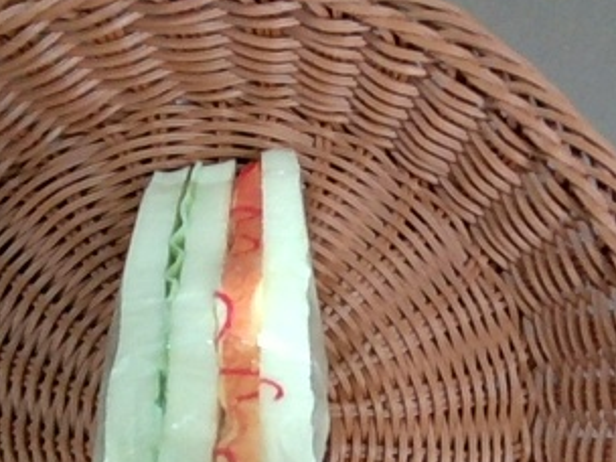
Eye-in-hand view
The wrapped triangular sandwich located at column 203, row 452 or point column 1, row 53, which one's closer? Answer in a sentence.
Of point column 1, row 53 and the wrapped triangular sandwich located at column 203, row 452, the camera is closer to the wrapped triangular sandwich located at column 203, row 452.

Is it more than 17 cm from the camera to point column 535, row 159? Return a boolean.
true

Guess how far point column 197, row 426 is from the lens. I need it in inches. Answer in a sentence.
In camera coordinates, point column 197, row 426 has a depth of 6.8 in.

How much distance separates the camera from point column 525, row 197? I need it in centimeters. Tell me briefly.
Point column 525, row 197 is at a depth of 24.1 cm.

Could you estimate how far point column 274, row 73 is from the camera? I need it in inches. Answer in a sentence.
The distance between the lens and point column 274, row 73 is 9.8 in.

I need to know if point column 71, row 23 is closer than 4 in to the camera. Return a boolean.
false

